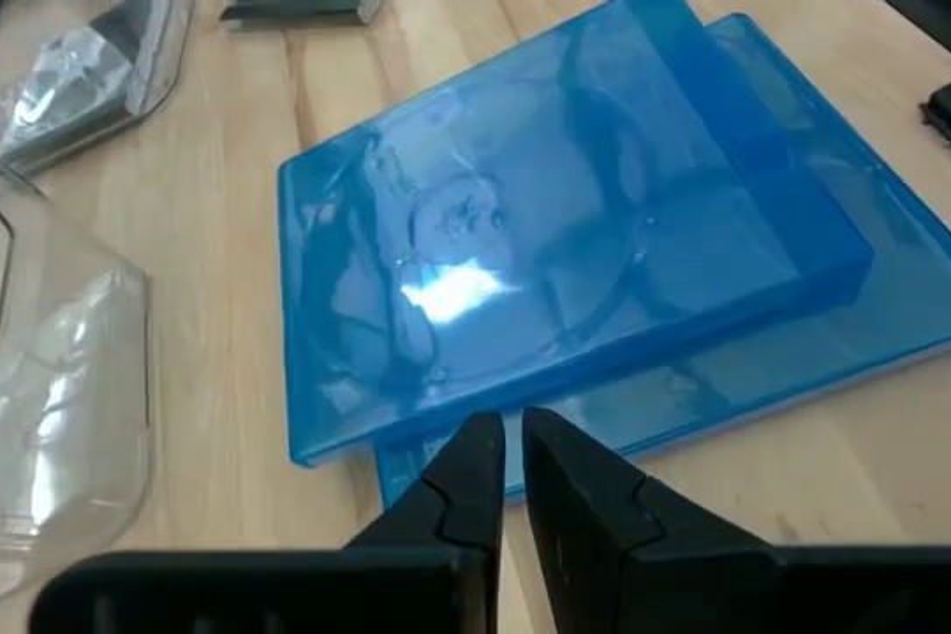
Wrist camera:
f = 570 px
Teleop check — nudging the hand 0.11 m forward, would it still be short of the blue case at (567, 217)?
No.
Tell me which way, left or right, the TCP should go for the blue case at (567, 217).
Right.
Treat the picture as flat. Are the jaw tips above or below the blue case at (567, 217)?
Below.
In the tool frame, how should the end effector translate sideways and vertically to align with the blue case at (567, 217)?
0.024 m right / 0.026 m up.
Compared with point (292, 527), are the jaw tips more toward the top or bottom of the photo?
Top.
